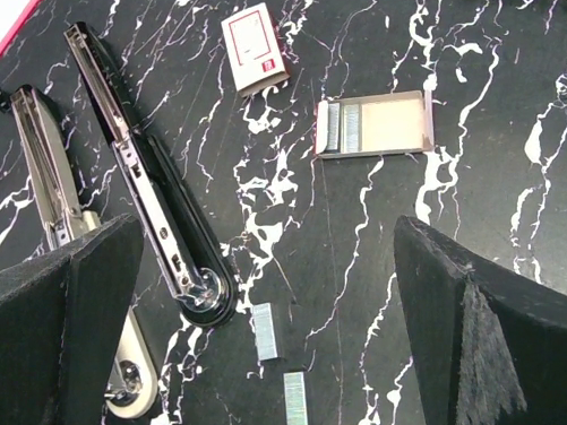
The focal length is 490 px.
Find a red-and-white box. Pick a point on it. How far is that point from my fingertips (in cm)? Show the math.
Where the fingertips would meet: pixel (264, 227), depth ≈ 14.9 cm
Red-and-white box: pixel (258, 67), depth ≈ 36.3 cm
Ahead = object depth − fingertip depth = 36.3 − 14.9 = 21.4 cm
Right of the fingertips ≈ -1.6 cm
Down from the fingertips ≈ -9.3 cm
Distance = √(ahead² + right² + down²) = √(21.4² + (-1.6)² + (-9.3)²) = 23.4 cm
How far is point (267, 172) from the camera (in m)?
0.34
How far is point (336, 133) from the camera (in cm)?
32.5
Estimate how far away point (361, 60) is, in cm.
34.8
